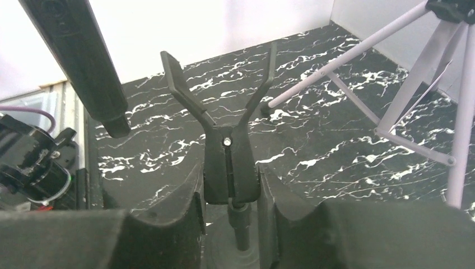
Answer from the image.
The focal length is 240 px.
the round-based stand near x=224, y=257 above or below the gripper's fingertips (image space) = below
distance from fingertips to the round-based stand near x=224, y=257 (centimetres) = 24
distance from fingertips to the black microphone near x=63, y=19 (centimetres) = 13
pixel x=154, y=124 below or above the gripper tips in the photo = above
